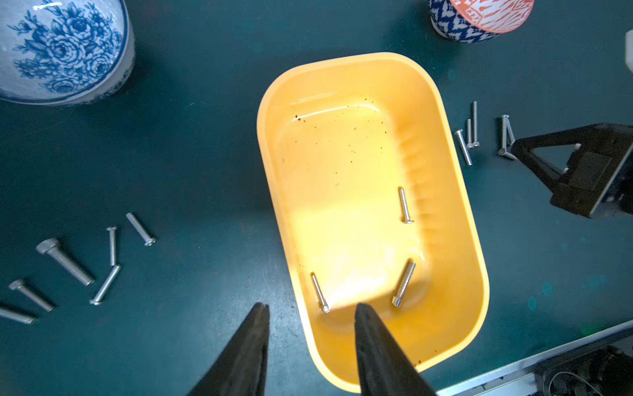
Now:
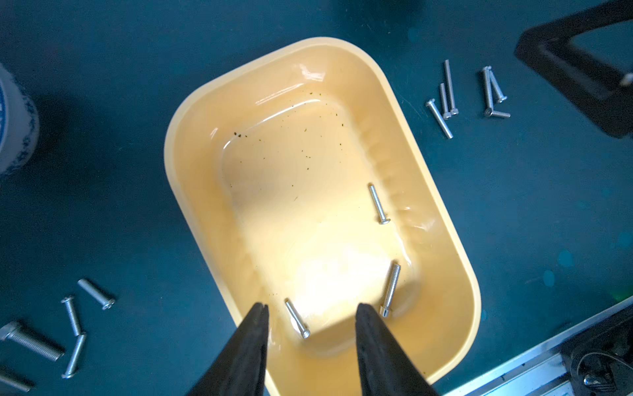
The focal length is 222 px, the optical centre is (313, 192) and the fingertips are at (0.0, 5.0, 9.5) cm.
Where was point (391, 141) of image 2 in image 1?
[432, 151]
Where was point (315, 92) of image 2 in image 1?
[369, 99]
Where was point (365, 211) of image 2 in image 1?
[393, 210]
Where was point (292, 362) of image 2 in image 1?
[313, 330]
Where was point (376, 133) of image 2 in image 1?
[417, 144]
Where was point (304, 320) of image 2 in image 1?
[324, 295]
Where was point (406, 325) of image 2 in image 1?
[415, 316]
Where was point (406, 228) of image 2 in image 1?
[426, 232]
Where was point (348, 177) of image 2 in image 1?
[384, 177]
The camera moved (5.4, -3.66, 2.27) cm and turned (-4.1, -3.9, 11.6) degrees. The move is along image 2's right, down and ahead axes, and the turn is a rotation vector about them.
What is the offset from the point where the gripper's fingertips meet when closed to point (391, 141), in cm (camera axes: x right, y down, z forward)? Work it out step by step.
In image 1: (432, 151)
Lens distortion: small
Corrected for the turn = (432, 151) rotated by (4.1, 3.9, -11.6) degrees = (442, 106)
Shift in x = 442 - 391 = 51 px
Pixels from centre = 442 - 313 = 129 px
Depth = (focal length * move right - pixels from centre * move ahead) / shift = (222 * 5.4 - 129 * 2.27) / 51 = (1198.8 - 292.83) / 51 = 905.97 / 51 = 17.8 cm
Right of the camera ≈ 6.3 cm
Down from the camera ≈ -3.8 cm
From the fingertips = (right, down, depth) - fingertips = (6.3, -3.8, 17.8) - (0.0, 5.0, 9.5) = (6.3, -8.8, 8.3) cm
If I closed now, would that point be between the fingertips? no
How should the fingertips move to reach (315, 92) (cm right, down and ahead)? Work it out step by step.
In image 1: (369, 99)
Lens distortion: small
Corrected for the turn = (369, 99) rotated by (4.1, 3.9, -11.6) degrees = (365, 66)
Shift in x = 365 - 315 = 50 px
Pixels from centre = 365 - 313 = 52 px
Depth = (focal length * move right - pixels from centre * move ahead) / shift = (222 * 5.4 - 52 * 2.27) / 50 = (1198.8 - 118.04) / 50 = 1080.76 / 50 = 21.6 cm
Right of the camera ≈ 0.1 cm
Down from the camera ≈ -9.1 cm
From the fingertips = (right, down, depth) - fingertips = (0.1, -9.1, 21.6) - (0.0, 5.0, 9.5) = (0.1, -14.1, 12.1) cm
If I closed now, would that point be between the fingertips? no
